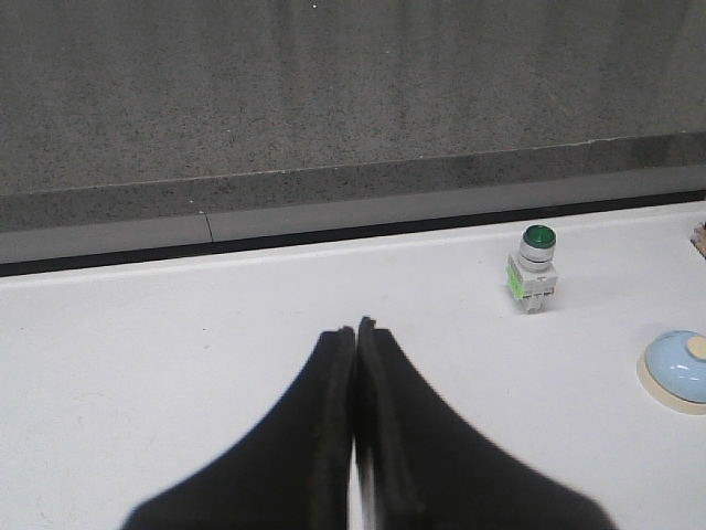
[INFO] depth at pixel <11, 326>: 485 mm
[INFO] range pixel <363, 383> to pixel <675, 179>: 589 mm
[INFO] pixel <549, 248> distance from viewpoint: 436 mm
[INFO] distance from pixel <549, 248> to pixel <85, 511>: 386 mm
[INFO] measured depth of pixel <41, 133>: 548 mm
